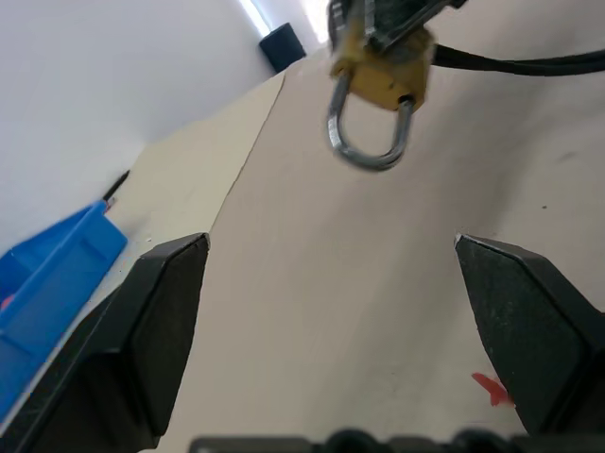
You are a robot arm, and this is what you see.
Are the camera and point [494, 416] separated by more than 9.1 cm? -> Yes
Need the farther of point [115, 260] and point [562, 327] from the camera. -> Point [115, 260], by depth.
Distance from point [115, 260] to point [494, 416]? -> It comes to 45.9 cm.
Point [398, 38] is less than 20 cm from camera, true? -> Yes
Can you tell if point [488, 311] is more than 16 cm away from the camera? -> No
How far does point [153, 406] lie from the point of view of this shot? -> It's about 6.7 cm away.
